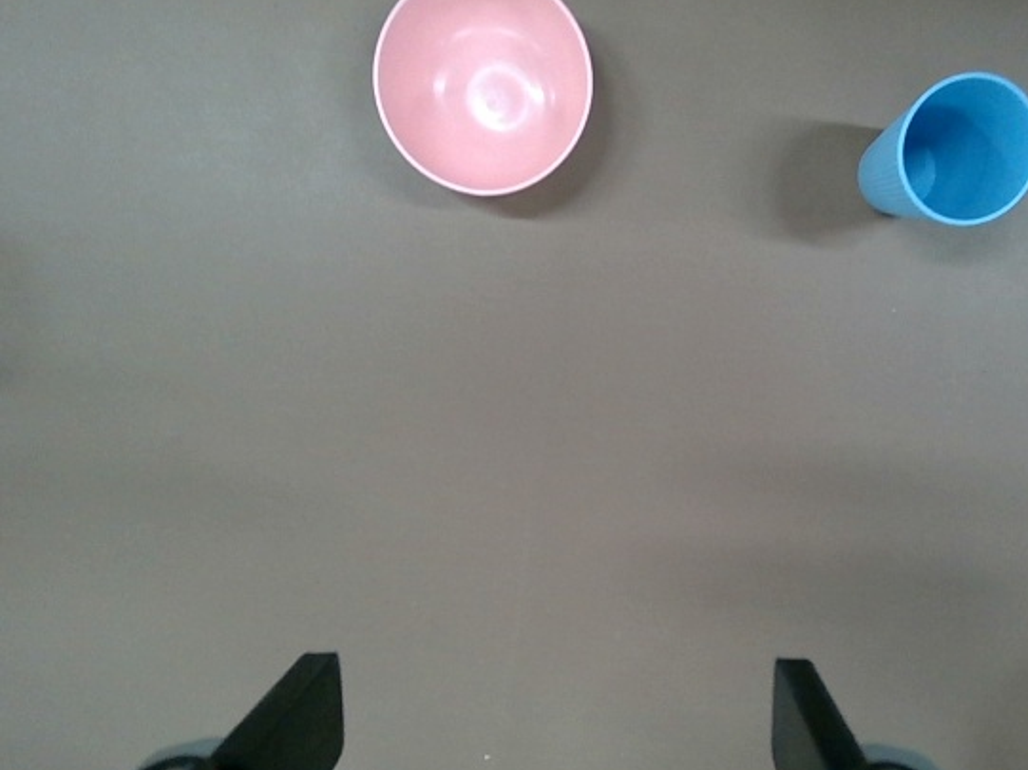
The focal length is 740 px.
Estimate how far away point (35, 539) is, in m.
0.559
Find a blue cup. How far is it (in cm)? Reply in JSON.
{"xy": [956, 160], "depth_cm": 48.6}
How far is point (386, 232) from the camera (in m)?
0.521
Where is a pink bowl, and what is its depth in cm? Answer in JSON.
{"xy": [483, 59], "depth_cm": 49.2}
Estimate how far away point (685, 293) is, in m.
0.529
